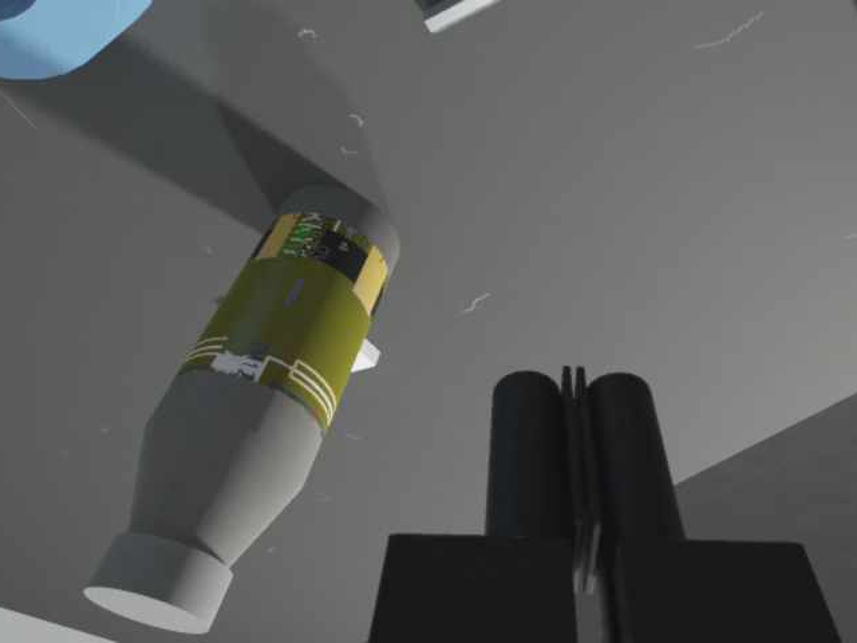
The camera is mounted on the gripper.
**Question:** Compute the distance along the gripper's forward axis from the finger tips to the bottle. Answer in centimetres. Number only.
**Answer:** 3.9

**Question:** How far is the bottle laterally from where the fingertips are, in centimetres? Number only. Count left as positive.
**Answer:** +8.0

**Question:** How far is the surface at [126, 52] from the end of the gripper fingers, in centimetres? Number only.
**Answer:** 18.3

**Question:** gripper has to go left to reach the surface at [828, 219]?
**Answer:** nope

